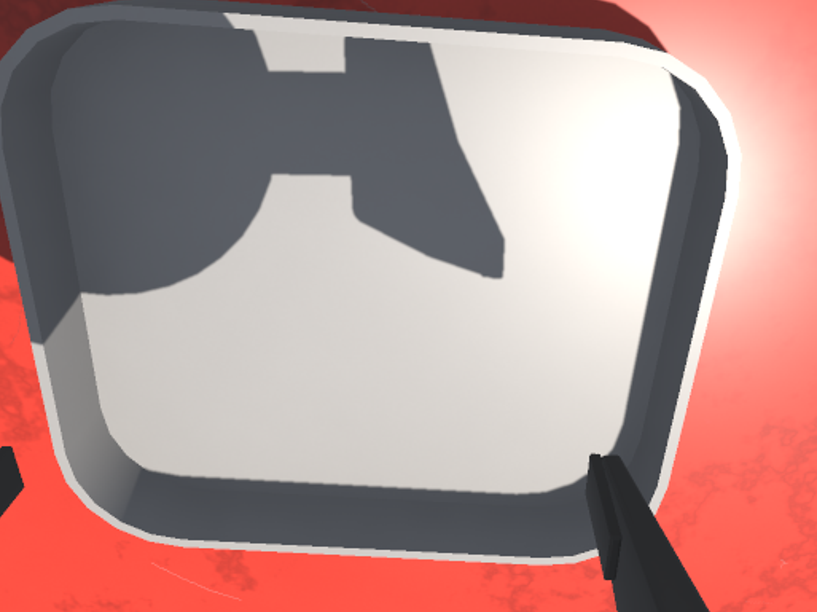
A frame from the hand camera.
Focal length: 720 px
Q: Which way is point (39, 238), left or right of the gripper jaws?
A: From what I can see, left.
Q: What's the lateral misalignment of the tray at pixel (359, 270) relative to the jaws? No need to be exact.
A: Just about 3 mm to the right.
Q: From the jaws, how far left or right is point (446, 557)? No need to be exact.
A: About 21 mm to the right, I think.
Q: Vertical misalignment, gripper frame, to the tray: how much and which way? No need to be exact.
A: Approximately 11 mm up.
